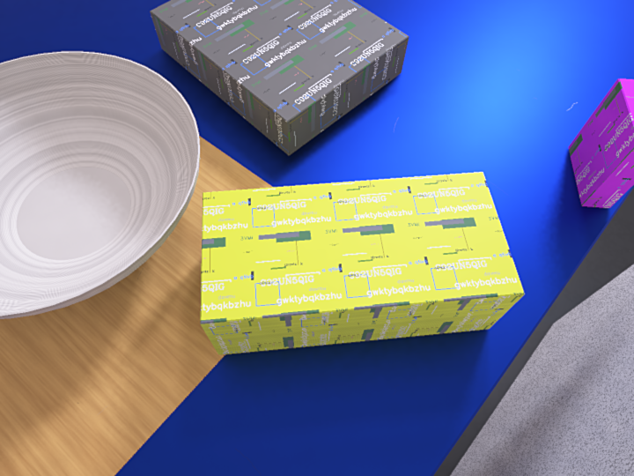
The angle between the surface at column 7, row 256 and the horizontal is 28°.
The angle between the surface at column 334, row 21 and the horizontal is 0°.
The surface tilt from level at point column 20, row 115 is 42°.
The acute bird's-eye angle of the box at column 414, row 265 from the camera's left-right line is 6°.
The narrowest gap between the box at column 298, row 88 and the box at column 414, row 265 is 88 millimetres.
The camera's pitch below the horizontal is 61°.
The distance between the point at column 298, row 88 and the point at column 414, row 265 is 215 millimetres.
